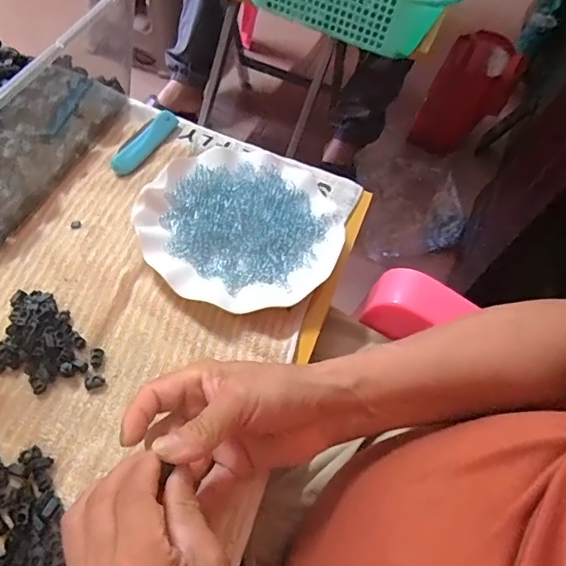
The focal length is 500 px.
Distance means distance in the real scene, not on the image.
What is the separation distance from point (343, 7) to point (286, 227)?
34.8 centimetres

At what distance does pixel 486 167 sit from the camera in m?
1.37

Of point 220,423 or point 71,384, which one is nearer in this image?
point 220,423

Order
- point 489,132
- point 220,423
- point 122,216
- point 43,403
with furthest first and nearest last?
point 489,132 > point 122,216 > point 43,403 > point 220,423

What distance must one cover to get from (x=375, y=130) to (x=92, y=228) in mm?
955

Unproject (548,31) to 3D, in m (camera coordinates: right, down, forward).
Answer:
(0.721, -0.694, 1.488)

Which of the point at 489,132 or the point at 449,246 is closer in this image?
the point at 449,246

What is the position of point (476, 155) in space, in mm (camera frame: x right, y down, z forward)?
(489, -328, 1363)

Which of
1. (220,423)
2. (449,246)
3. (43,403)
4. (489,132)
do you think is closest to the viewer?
(220,423)

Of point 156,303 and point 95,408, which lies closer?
point 95,408

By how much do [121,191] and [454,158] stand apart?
3.633 feet

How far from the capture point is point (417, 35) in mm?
641

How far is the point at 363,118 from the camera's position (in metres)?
1.22

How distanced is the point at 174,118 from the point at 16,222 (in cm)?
20.4

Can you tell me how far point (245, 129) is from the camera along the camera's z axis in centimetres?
138.9

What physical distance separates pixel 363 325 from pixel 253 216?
6.10 inches

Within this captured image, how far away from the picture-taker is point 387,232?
47.06 inches

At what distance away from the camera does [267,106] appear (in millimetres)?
1433

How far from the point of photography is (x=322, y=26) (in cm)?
67.7

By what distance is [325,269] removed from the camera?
1.463ft

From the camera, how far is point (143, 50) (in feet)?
4.40

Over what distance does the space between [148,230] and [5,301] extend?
0.443 ft

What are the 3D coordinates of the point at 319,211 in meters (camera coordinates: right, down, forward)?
(0.032, -0.068, 0.482)
